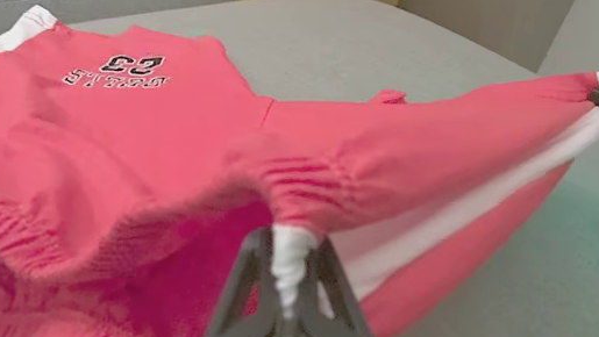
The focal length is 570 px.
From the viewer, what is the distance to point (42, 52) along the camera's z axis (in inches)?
13.89

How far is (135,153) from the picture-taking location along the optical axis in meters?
0.274

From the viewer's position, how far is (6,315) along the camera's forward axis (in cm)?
18.3

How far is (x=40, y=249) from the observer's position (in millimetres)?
173

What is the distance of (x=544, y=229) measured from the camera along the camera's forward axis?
0.355 meters

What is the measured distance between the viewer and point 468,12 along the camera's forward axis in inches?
36.38

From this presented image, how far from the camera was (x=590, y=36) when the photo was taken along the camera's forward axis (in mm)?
1058

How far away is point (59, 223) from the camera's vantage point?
187 mm

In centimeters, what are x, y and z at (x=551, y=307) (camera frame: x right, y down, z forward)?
(13.5, 7.5, 30.3)

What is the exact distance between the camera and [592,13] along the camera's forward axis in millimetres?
1045
